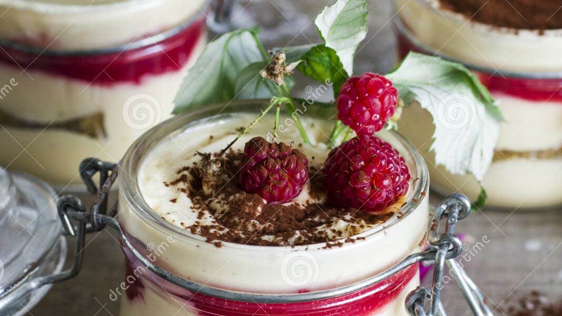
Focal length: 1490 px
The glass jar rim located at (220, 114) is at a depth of 40.0 centimetres.
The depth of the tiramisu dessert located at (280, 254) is 34.7 centimetres.
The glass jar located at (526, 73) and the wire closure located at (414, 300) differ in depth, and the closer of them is the wire closure.
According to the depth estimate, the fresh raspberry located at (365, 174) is 36.1 centimetres from the camera.
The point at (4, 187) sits 41.0 centimetres from the camera.
